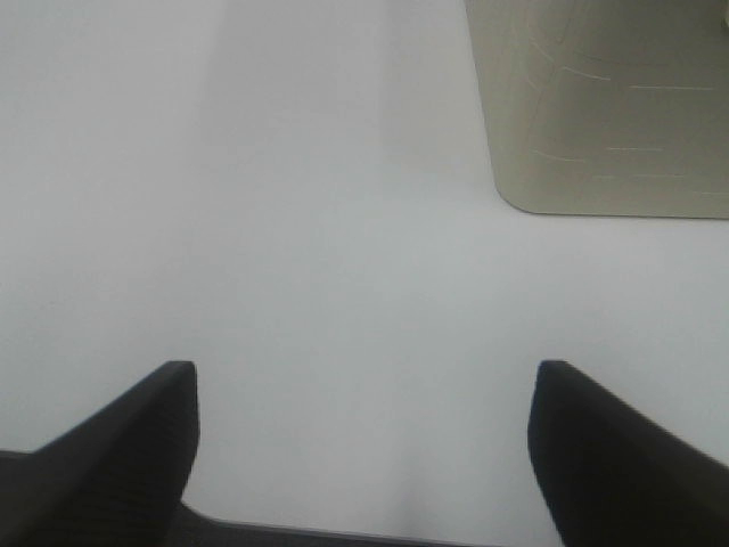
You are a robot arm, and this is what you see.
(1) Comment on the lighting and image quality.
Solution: The lighting is soft and rather dim, and the image looks slightly grainy.
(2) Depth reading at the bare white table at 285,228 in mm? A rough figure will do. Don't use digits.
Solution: Four hundred fifteen millimetres.
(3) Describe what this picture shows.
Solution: A mostly empty pale surface is seen from above, with part of a beige-grey, round-cornered object at the top right and two dark gripper fingers at the bottom.
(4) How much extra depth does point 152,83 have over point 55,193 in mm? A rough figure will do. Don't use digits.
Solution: Seventy-one millimetres.
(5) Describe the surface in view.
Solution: It is a smooth, plain, whitish-grey surface like a tabletop, with a straight edge near the bottom of the photo.
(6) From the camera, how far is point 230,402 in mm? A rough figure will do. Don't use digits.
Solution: Three hundred forty-two millimetres.
